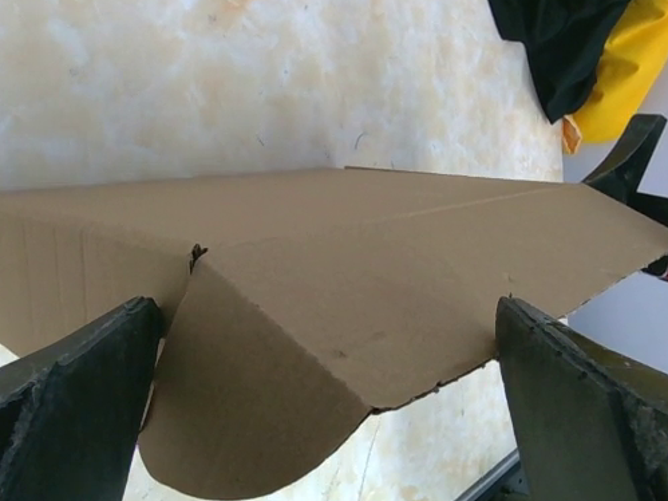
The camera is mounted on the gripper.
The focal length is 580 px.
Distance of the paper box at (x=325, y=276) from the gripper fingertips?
1.1 centimetres
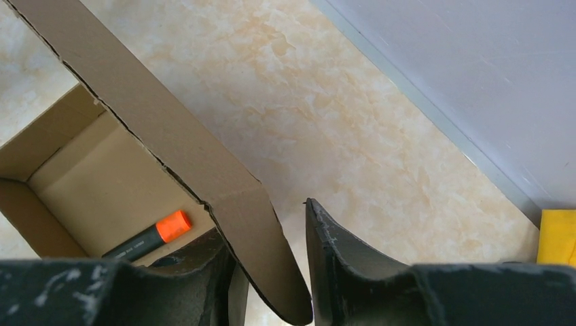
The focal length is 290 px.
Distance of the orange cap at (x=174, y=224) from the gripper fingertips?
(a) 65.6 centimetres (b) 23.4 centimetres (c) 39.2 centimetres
(b) 23.4 centimetres
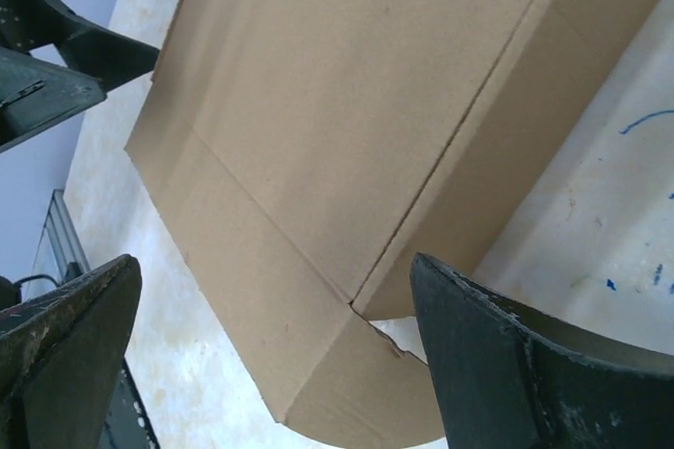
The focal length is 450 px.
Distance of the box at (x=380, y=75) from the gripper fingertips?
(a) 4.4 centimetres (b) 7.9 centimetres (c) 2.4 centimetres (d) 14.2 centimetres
(b) 7.9 centimetres
